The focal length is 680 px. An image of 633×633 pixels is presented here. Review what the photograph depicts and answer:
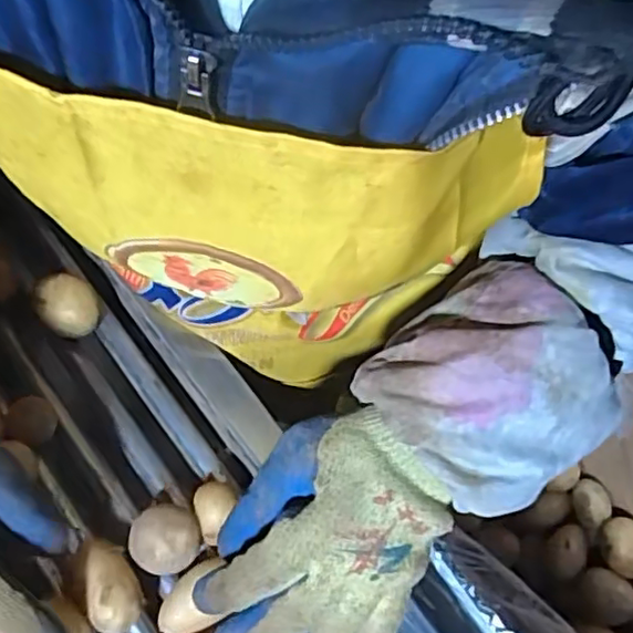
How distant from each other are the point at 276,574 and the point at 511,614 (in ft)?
0.579

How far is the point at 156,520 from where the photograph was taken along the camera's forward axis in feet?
1.402

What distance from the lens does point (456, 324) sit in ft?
1.192

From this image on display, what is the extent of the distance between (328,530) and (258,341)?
0.149 meters

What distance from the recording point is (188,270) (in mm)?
290

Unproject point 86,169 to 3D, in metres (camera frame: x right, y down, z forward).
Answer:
(-0.077, -0.049, 0.228)

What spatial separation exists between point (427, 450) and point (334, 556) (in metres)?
0.069

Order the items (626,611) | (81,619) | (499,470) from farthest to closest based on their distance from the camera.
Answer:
1. (626,611)
2. (81,619)
3. (499,470)

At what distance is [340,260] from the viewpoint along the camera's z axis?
25.9 cm

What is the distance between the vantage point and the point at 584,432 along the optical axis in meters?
0.347

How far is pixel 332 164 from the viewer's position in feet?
0.673

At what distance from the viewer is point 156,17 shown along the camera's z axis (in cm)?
18.7

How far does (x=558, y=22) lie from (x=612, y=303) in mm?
245

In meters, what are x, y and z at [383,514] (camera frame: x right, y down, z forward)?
(0.033, 0.099, 0.338)

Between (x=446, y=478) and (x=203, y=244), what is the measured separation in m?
0.168

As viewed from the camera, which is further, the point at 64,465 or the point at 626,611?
the point at 626,611

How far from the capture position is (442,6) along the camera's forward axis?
141 mm

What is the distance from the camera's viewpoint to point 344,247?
0.813 feet

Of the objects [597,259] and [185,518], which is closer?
[597,259]

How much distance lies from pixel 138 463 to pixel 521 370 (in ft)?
0.917

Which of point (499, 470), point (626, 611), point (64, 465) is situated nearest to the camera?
point (499, 470)

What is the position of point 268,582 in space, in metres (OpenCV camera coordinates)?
(-0.024, 0.134, 0.341)

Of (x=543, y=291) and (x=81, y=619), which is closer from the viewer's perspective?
(x=543, y=291)
